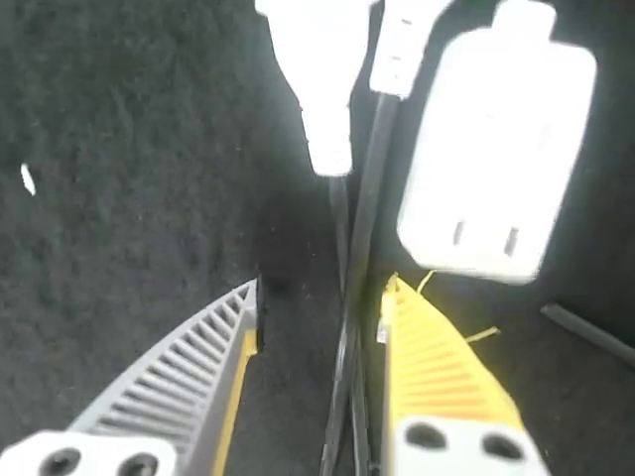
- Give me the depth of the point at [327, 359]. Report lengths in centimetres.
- 12.9 cm.
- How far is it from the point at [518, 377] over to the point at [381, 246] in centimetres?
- 5.6 cm.
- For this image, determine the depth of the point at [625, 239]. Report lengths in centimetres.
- 11.4 cm.
